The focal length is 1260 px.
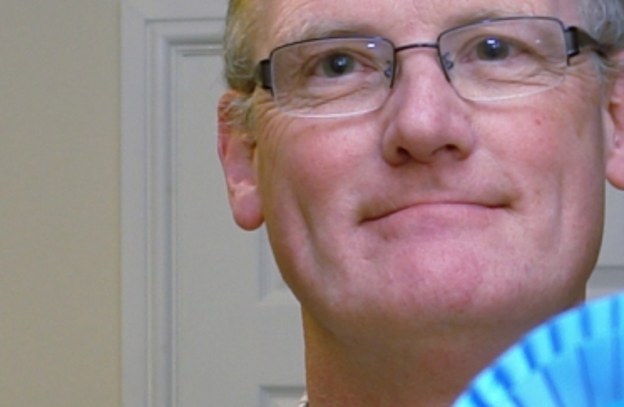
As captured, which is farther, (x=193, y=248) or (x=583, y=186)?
(x=193, y=248)

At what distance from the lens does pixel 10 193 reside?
246cm

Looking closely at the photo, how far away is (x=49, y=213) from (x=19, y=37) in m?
0.34

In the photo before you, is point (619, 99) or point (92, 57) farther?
point (92, 57)

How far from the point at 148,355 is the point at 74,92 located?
51cm

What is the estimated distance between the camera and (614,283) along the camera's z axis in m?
2.24

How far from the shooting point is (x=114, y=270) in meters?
2.41

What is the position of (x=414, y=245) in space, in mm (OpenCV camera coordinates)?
(67, 27, 825)

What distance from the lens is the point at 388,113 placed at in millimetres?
866

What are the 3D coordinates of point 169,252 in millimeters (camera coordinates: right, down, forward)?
(-263, 92, 2402)

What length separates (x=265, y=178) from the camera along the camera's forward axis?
945mm

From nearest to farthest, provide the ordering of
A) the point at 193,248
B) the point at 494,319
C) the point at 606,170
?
the point at 494,319 → the point at 606,170 → the point at 193,248

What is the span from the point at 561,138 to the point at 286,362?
156cm

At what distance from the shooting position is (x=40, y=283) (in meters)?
2.43

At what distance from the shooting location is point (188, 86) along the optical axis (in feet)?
7.94

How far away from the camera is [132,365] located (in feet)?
7.81

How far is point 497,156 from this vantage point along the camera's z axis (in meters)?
0.84

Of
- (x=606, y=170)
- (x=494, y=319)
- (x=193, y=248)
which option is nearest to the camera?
(x=494, y=319)

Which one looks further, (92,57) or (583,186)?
(92,57)

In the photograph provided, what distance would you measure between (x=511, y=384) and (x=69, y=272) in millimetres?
1960

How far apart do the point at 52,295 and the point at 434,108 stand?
1.71 metres

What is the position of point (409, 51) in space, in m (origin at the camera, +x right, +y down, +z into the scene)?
(0.07, -0.11, 0.88)

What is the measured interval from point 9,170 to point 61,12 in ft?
1.02
